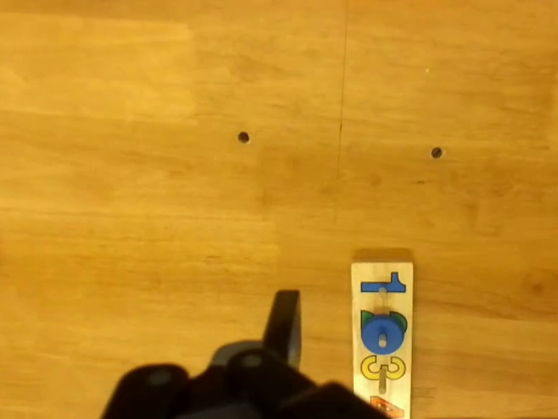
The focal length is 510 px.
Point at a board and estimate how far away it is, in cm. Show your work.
Position in the image: (383, 285)
Opposite edges: (352, 344), (411, 344)
Size in the image = 411 - 352 = 59 px
Physical size ≈ 5.3 cm
Depth = focal length × physical size / size in the image = 510 × 5.3 / 59 = 45.8 cm
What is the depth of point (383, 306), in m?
0.45
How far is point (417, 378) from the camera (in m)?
0.48
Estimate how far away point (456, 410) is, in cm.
49.2
